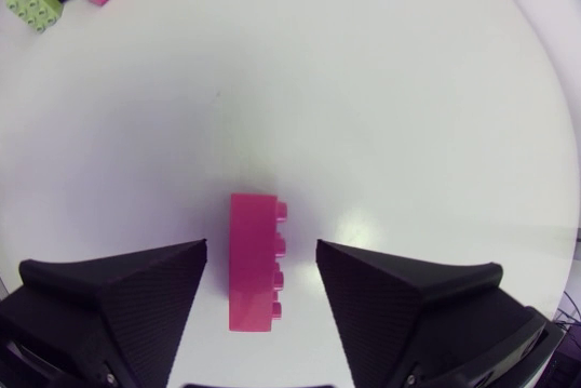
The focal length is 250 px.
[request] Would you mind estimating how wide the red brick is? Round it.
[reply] Around 2 cm
